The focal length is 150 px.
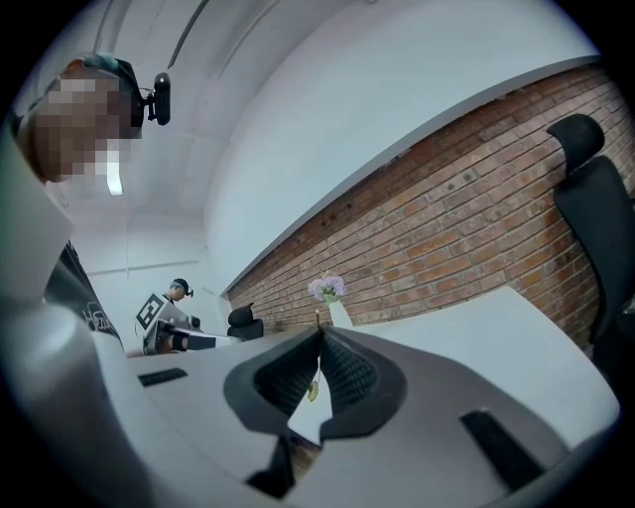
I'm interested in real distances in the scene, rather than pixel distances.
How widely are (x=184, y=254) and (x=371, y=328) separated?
3103mm

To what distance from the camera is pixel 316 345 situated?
0.325 ft

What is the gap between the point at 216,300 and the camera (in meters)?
2.228

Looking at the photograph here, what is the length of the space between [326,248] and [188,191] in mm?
2804

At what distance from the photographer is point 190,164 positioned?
1624 mm

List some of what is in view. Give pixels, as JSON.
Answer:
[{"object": "spoon", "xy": [315, 388]}]

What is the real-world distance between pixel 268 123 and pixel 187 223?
265.7 cm

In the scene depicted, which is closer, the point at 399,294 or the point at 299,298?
the point at 399,294

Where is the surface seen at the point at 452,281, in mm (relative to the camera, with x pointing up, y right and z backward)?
(-115, 550, -488)

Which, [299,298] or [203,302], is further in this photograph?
[203,302]

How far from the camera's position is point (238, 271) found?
1.490 metres

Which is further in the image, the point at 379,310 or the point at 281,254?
the point at 281,254

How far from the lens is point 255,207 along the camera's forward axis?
1148mm

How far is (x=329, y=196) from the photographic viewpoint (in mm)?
733

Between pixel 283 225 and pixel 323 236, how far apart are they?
268mm

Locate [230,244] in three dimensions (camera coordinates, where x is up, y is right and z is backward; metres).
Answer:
(0.100, -1.015, -1.582)

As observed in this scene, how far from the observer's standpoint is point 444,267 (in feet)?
1.677

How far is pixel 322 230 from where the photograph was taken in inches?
35.81
